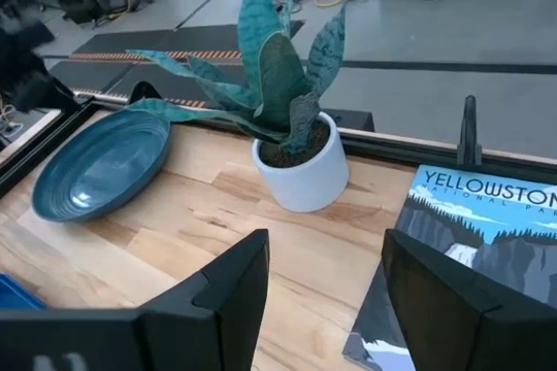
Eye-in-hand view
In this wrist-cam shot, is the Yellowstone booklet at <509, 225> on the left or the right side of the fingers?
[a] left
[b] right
b
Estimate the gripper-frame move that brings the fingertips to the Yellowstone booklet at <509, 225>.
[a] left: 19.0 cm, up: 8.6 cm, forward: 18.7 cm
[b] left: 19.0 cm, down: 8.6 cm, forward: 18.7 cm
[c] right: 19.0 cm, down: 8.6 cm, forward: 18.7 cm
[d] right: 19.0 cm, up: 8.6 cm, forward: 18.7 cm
c
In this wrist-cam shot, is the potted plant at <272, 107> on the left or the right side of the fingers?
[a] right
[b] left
b
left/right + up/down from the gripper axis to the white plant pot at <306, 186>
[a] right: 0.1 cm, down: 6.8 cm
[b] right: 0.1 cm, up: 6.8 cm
a
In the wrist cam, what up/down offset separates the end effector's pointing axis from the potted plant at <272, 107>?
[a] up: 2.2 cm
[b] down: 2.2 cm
a
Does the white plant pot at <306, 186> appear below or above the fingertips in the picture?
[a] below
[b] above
b
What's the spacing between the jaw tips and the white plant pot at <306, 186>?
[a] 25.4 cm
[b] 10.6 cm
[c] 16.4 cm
a
